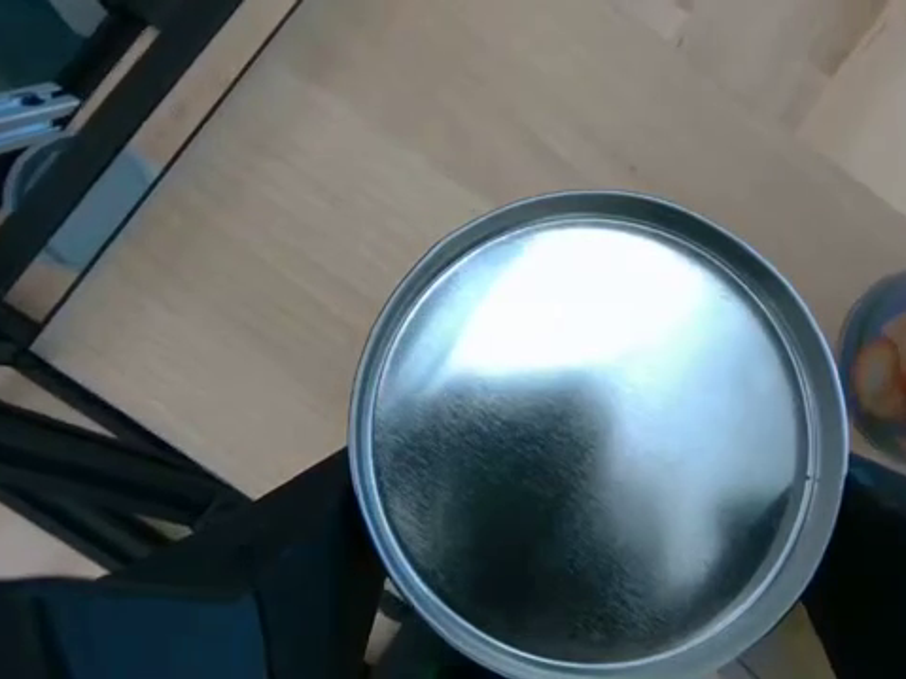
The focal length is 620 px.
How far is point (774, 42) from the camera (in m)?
0.37
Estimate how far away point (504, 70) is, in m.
0.20
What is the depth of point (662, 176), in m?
0.20
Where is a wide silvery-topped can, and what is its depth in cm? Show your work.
Location: (600, 418)
Opposite edges: (350, 435), (846, 435)
Apparent size = 846 - 350 = 496 px
Actual size ≈ 6.9 cm
Distance from the camera = focal length * actual size / apparent size = 620 * 6.9 / 496 = 8.6 cm
